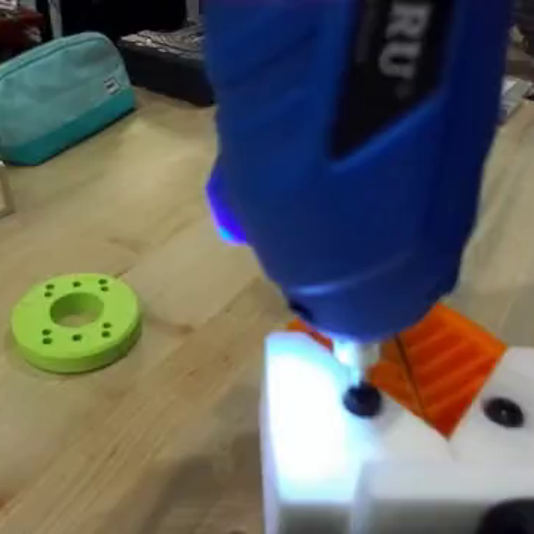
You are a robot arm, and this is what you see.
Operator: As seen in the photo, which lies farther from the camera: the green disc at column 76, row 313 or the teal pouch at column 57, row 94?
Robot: It would be the teal pouch.
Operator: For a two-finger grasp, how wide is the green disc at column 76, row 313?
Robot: About 3.4 in.
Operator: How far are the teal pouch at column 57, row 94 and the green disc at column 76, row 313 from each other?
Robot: Roughly 12.4 in in a straight line.
